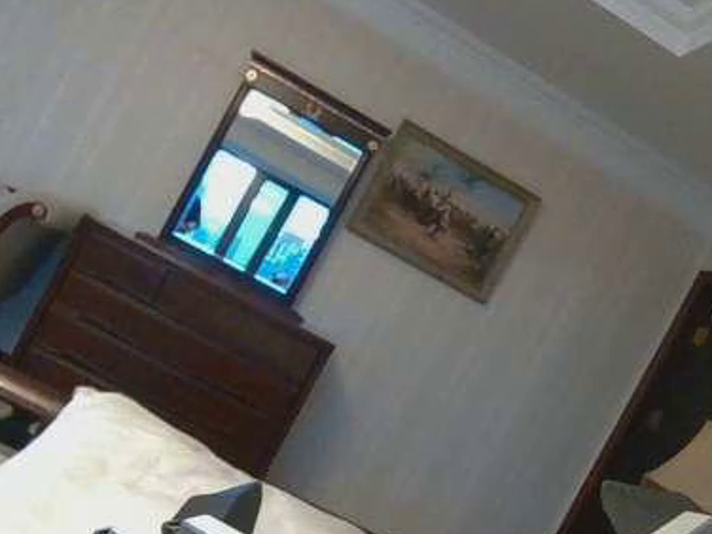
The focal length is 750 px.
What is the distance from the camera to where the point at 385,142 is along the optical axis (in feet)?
11.99

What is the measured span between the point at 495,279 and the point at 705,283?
1078mm

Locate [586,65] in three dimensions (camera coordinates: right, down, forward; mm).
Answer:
(1019, -888, 3328)

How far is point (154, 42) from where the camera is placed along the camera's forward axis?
3.58m

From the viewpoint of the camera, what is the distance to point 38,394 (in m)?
1.66

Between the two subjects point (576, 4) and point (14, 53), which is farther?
point (14, 53)

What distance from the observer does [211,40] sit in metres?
3.60

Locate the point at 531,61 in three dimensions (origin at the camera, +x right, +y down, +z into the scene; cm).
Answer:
(83.5, -97.2, 359.5)

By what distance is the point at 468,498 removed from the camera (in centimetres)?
374.3

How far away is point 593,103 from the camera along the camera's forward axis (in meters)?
3.65

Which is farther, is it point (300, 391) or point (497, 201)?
point (497, 201)

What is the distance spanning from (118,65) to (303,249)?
1188 mm

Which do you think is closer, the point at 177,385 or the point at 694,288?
the point at 177,385

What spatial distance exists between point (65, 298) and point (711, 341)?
3005mm

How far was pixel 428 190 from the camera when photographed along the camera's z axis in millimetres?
3707

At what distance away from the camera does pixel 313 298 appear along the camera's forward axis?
3658 millimetres

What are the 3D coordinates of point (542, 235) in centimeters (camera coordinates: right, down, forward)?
(94.8, -15.6, 377.6)

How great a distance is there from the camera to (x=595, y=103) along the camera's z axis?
3.64 meters

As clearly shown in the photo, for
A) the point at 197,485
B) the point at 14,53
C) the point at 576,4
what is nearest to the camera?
the point at 197,485

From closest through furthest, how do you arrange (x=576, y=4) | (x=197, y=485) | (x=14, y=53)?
(x=197, y=485) < (x=576, y=4) < (x=14, y=53)

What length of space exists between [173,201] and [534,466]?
223.9 centimetres

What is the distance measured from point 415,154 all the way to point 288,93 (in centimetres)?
66.7

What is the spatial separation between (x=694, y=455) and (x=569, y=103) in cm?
193.2
